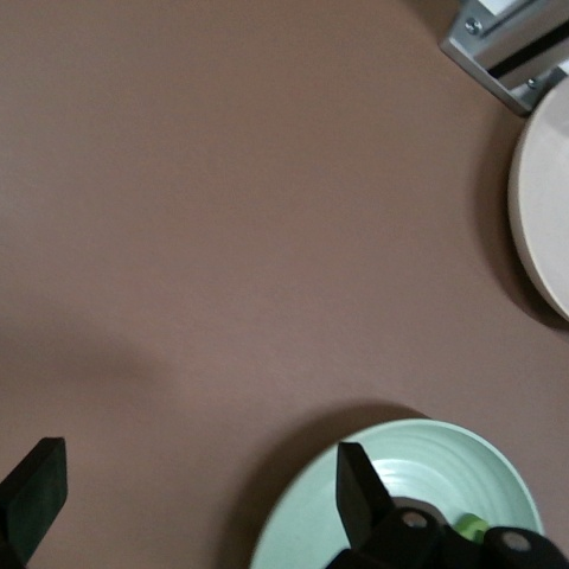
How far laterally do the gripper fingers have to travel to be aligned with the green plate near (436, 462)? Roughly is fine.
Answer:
14 centimetres right
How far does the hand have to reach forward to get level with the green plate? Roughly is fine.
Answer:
approx. 12 centimetres
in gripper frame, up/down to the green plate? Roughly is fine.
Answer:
6 centimetres down
